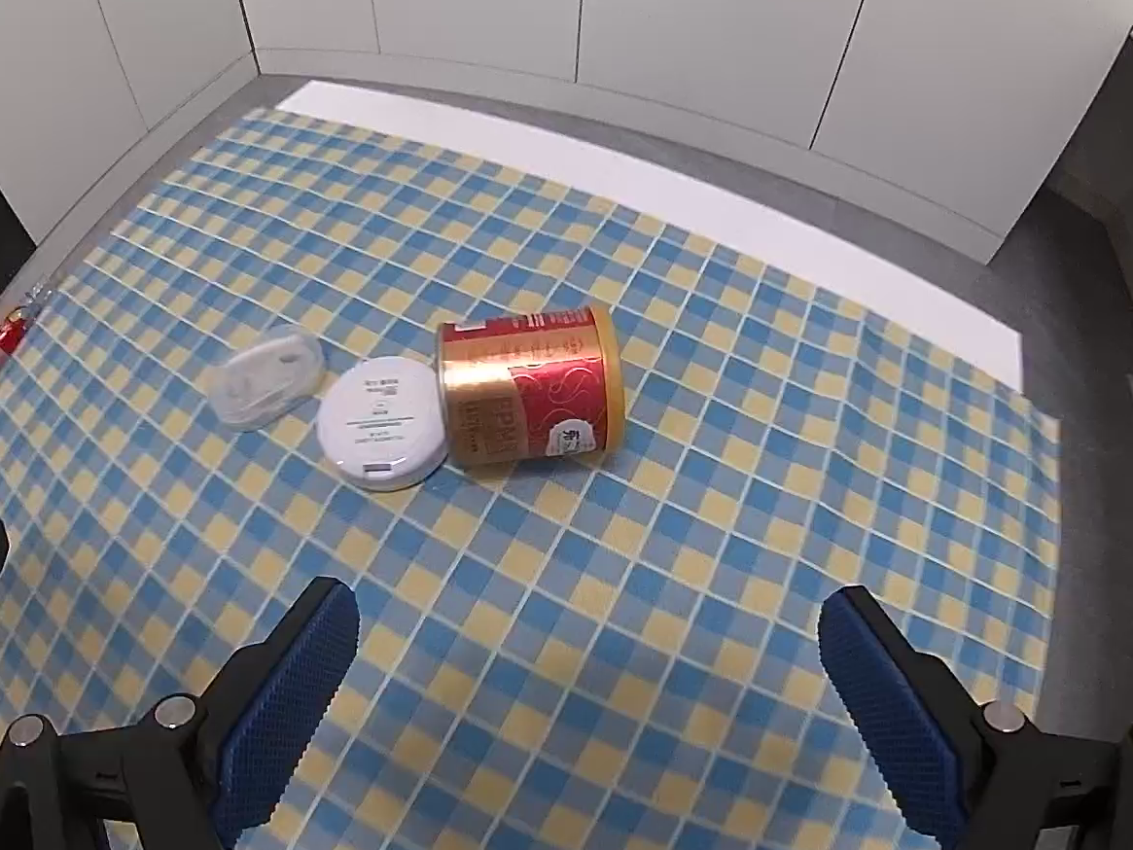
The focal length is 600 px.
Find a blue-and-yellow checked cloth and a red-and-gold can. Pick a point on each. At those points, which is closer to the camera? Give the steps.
Blue-and-yellow checked cloth: pixel (588, 814), depth ≈ 17.6 cm
Red-and-gold can: pixel (534, 384), depth ≈ 20.1 cm
Comparison: 17.6 < 20.1
Closer to the camera: blue-and-yellow checked cloth
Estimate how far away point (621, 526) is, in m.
0.231
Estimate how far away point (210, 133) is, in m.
1.097
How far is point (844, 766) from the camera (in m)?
0.185
